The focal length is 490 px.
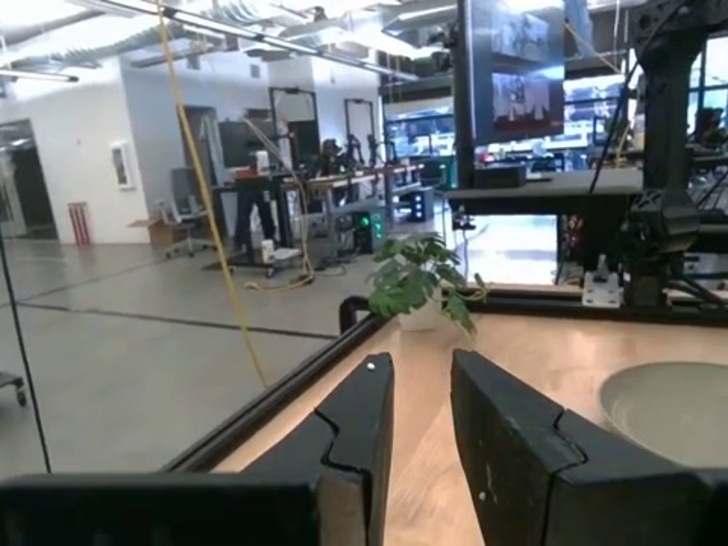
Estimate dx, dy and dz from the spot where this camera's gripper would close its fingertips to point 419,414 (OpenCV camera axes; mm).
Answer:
(44, 123, 383)

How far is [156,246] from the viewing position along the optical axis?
5281mm

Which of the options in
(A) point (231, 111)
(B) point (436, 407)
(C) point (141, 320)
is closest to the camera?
(B) point (436, 407)

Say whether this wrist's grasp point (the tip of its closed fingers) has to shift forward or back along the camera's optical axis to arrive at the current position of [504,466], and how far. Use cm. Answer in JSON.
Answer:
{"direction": "back", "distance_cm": 3.4}

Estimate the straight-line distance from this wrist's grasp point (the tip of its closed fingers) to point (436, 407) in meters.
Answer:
0.415

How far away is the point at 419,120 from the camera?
460.3cm

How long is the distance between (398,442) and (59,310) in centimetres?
400.0

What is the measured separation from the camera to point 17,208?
511.3cm

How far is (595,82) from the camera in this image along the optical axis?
3.838 metres

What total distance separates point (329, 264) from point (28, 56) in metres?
3.540

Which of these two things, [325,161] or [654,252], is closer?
[654,252]

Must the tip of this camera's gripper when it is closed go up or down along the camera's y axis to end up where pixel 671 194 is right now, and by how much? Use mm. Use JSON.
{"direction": "up", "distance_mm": 123}

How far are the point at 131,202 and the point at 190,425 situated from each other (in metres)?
3.881

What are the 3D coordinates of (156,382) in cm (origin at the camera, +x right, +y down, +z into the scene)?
(-100.5, 53.5, 238.9)

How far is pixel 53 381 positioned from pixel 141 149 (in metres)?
3.223

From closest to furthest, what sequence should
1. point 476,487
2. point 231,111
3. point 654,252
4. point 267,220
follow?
point 476,487
point 654,252
point 267,220
point 231,111

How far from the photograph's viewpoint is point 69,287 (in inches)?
170.21

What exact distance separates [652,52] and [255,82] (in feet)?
15.606

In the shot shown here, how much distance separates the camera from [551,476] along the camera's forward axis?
0.195 ft

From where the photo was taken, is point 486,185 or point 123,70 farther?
point 123,70

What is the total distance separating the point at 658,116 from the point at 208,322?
2.937 meters

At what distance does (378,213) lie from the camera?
14.583ft

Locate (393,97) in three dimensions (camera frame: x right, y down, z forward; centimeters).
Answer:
(29.2, -172.3, 484.0)

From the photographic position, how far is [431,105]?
15.825ft

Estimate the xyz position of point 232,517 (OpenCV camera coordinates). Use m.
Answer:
(-0.010, 0.018, 0.036)

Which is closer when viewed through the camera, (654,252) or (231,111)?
(654,252)

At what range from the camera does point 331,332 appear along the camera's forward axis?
2848mm
